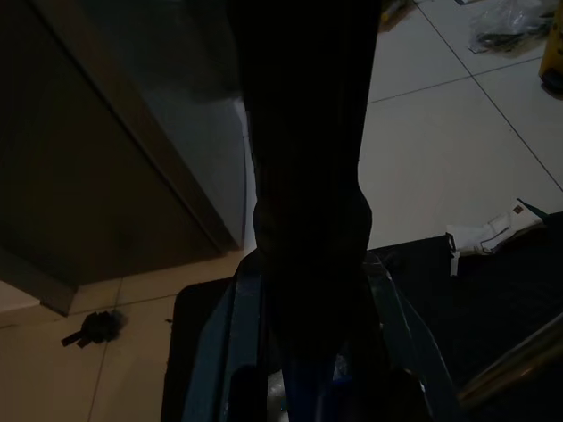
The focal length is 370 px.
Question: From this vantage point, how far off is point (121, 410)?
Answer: Around 30.0 inches.

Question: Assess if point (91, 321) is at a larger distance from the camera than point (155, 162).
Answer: Yes.

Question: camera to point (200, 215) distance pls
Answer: Around 30.7 inches.

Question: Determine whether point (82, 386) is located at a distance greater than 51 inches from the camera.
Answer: No.

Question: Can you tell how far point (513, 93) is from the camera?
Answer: Around 36.8 inches.

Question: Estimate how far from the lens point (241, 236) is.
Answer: Around 34.8 inches.

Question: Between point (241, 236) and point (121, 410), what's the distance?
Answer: Around 17.6 inches.

